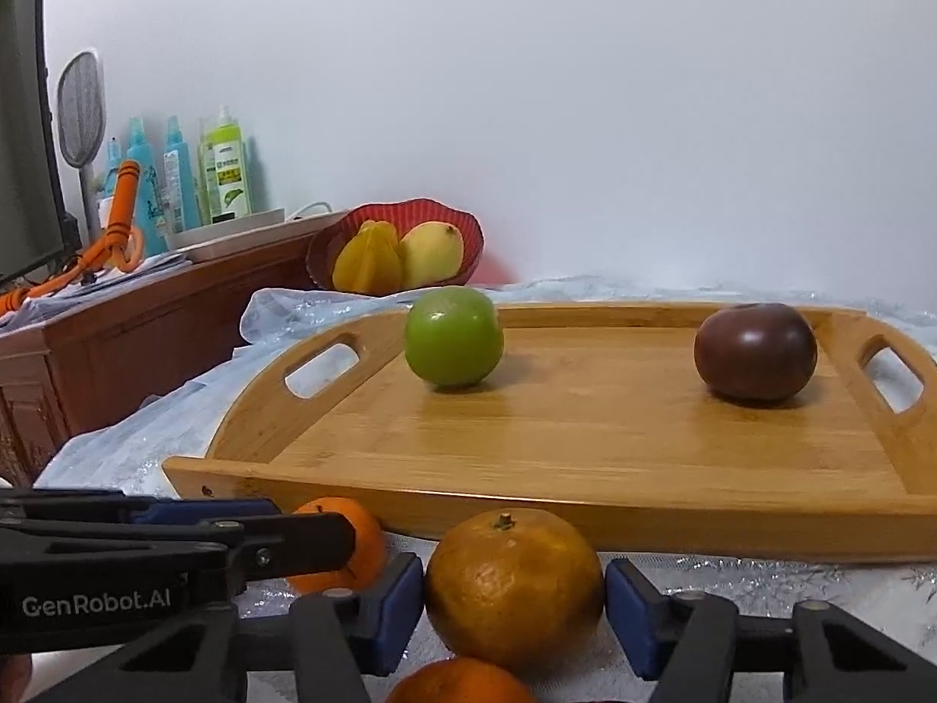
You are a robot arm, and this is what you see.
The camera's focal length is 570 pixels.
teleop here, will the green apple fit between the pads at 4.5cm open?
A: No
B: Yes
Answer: A
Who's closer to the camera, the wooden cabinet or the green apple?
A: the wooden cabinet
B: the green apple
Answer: B
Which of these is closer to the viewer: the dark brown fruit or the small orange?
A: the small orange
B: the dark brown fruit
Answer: A
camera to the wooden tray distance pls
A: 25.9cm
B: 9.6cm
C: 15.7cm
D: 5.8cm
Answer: A
